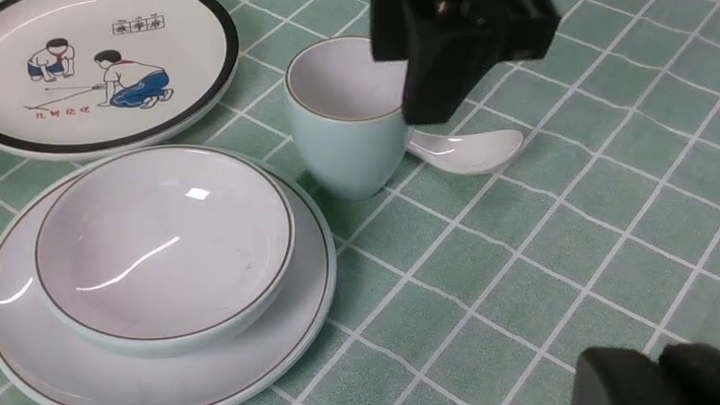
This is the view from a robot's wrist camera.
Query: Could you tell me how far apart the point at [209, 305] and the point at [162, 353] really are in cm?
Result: 5
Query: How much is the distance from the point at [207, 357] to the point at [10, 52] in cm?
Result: 29
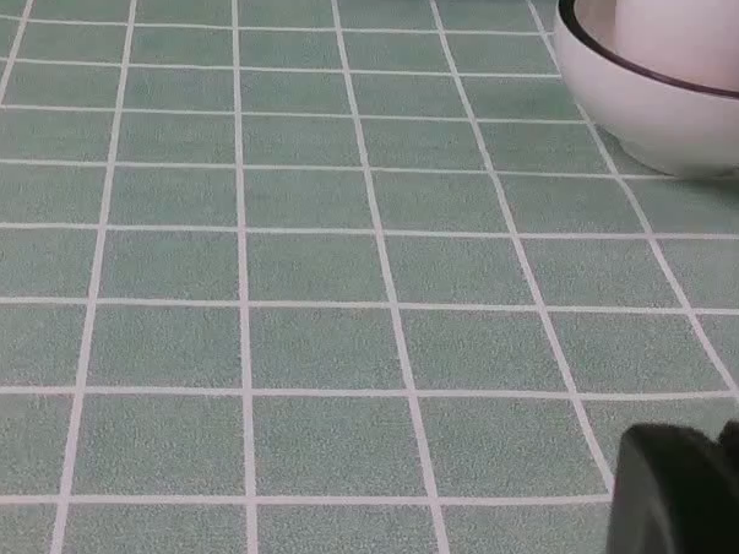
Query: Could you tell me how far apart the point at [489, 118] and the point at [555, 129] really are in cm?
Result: 3
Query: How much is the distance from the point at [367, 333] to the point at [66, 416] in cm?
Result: 9
